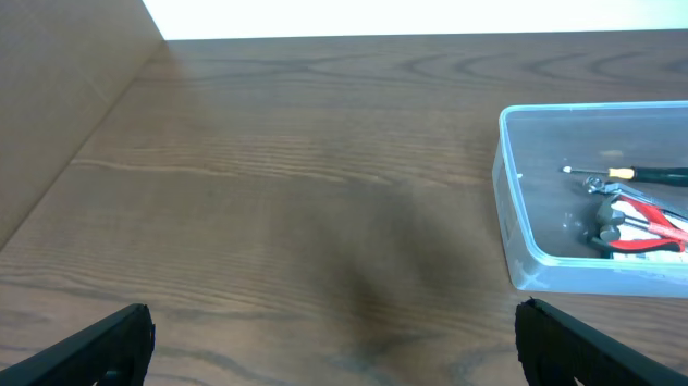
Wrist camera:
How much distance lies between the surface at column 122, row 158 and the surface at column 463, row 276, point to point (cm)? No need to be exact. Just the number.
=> 52
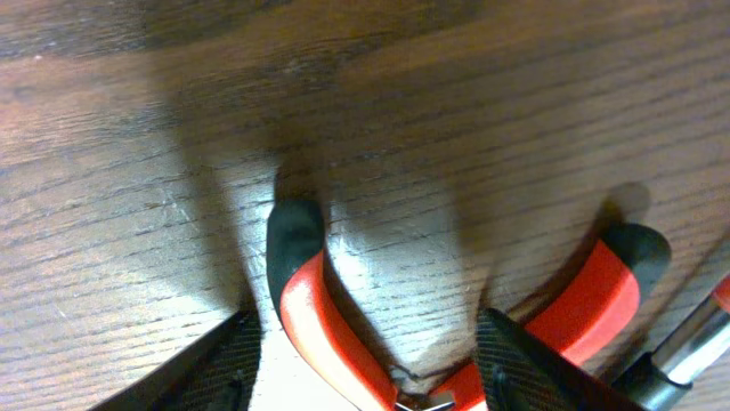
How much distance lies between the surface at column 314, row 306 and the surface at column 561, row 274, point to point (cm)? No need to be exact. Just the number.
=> 6
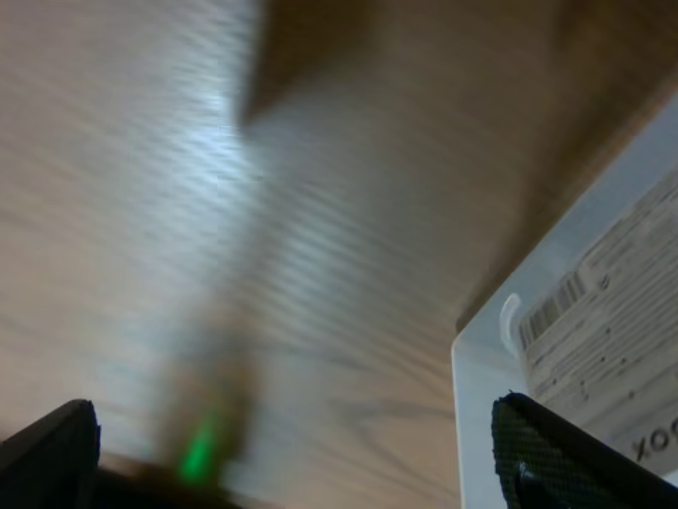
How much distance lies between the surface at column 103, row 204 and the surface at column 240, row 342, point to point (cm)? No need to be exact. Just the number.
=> 8
